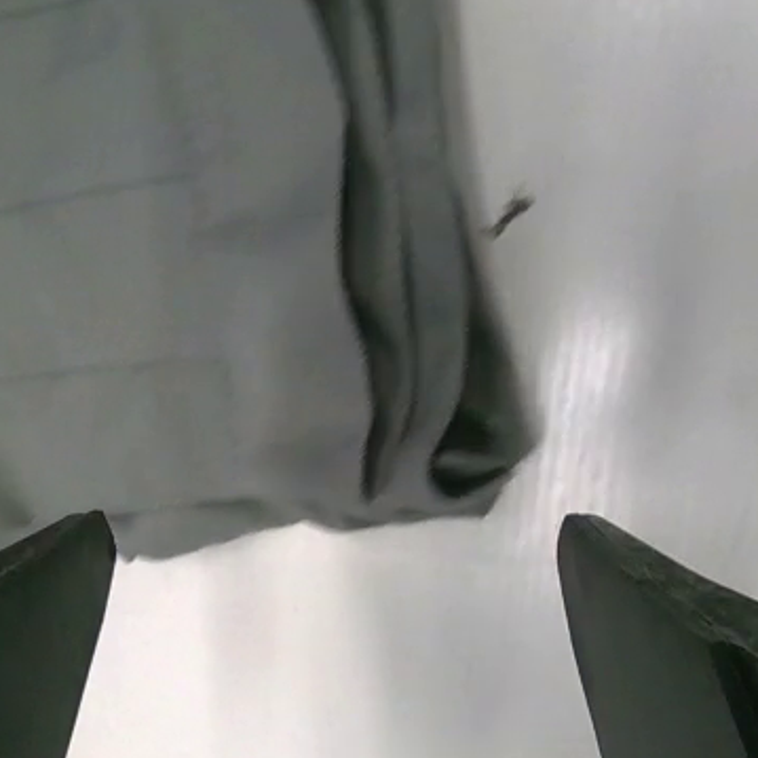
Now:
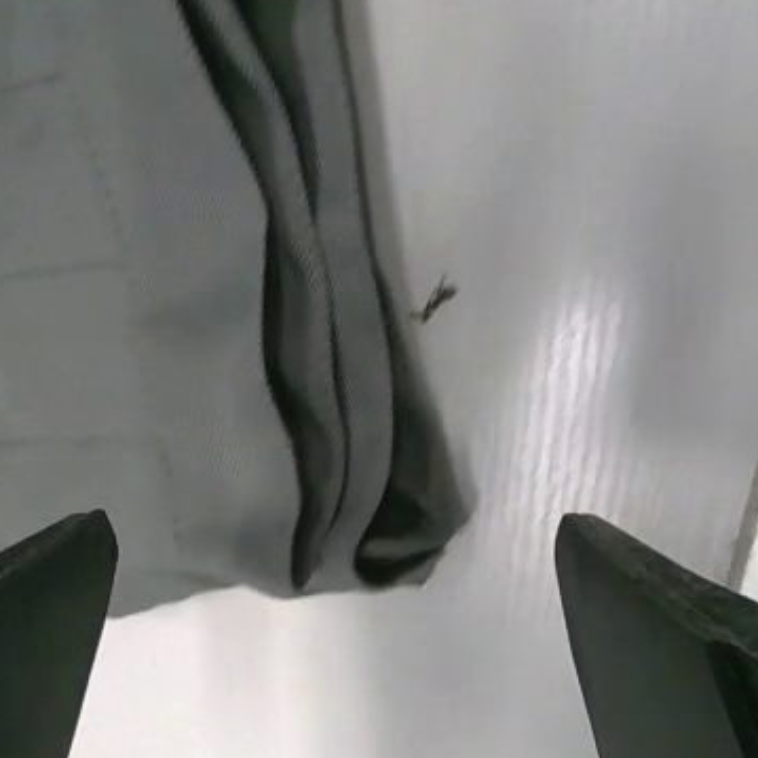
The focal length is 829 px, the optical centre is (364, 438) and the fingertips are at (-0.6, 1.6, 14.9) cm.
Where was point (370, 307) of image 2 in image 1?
[444, 218]
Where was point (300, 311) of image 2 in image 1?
[374, 220]
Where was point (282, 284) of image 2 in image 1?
[358, 190]
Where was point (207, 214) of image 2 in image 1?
[281, 119]
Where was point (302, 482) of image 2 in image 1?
[374, 394]
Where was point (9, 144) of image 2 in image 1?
[79, 54]
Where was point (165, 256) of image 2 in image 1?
[236, 165]
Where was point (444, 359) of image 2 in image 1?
[514, 276]
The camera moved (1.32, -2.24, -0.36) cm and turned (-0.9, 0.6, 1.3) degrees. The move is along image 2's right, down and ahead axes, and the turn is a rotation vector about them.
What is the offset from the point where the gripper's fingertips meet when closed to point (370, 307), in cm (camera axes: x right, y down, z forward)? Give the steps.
In image 1: (444, 218)
Lens distortion: small
With the camera's turn undone = (444, 218) rotated by (0.9, -0.6, -1.3) degrees = (430, 203)
Parallax in y = 203 - 307 = -104 px
Pixels from centre = 203 - 438 = -235 px
Depth = (focal length * move down - pixels from centre * move ahead) / parallax = (829 * (-2.24) - (-235) * (-0.36)) / (-104) = (-1856.96 - 84.6) / (-104) = -1941.56 / (-104) = 18.7 cm
Right of the camera = (x - centre x) * depth / focal length = (370 - 364) * 18.7 / 829 = 0.1 cm
Down from the camera = (y - centre y) * depth / focal length = (307 - 438) * 18.7 / 829 = -3.0 cm
From the fingertips = (right, down, depth) - fingertips = (0.1, -3.0, 18.7) - (-0.6, 1.6, 14.9) = (0.7, -4.6, 3.8) cm
Between the fingers? no
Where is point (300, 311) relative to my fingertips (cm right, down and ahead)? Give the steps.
In image 1: (374, 220)
Lens distortion: small
With the camera's turn undone = (374, 220) rotated by (0.9, -0.6, -1.3) degrees = (360, 206)
Parallax in y = 206 - 311 = -105 px
Pixels from centre = 206 - 438 = -232 px
Depth = (focal length * move down - pixels from centre * move ahead) / parallax = (829 * (-2.24) - (-232) * (-0.36)) / (-105) = (-1856.96 - 83.52) / (-105) = -1940.48 / (-105) = 18.5 cm
Right of the camera = (x - centre x) * depth / focal length = (300 - 364) * 18.5 / 829 = -1.4 cm
Down from the camera = (y - centre y) * depth / focal length = (311 - 438) * 18.5 / 829 = -2.8 cm
From the fingertips = (right, down, depth) - fingertips = (-1.4, -2.8, 18.5) - (-0.6, 1.6, 14.9) = (-0.8, -4.4, 3.6) cm
Between the fingers? no
